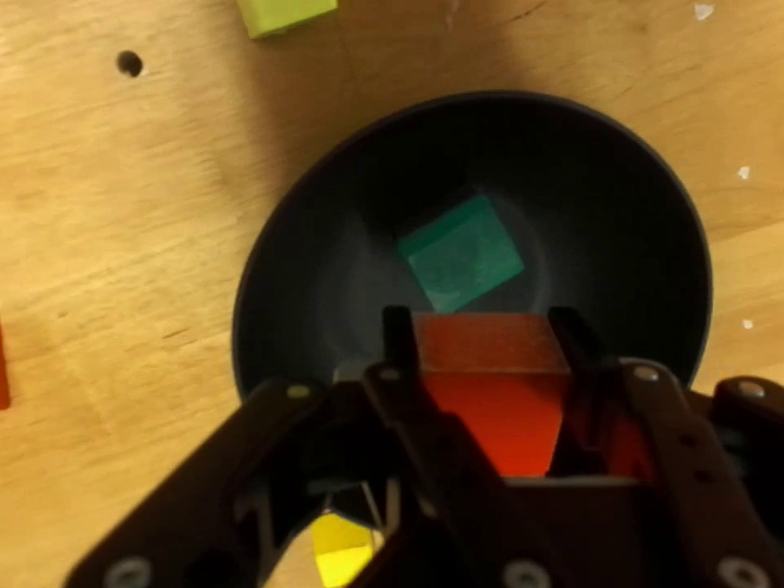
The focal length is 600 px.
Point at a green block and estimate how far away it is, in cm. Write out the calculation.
Position in the image: (461, 256)
Endpoints: (417, 281), (505, 229)
Apparent span = √((505 - 417)² + (281 - 229)²) = 102 px
Actual span ≈ 3.9 cm
Distance = focal length · actual span / apparent span = 600 · 3.9 / 102 = 22.9 cm
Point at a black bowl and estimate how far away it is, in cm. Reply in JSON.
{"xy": [584, 190], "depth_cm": 23.4}
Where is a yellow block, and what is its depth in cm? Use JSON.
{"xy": [344, 548], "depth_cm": 29.9}
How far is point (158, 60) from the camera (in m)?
0.227
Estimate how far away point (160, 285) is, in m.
0.259
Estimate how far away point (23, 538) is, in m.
0.299
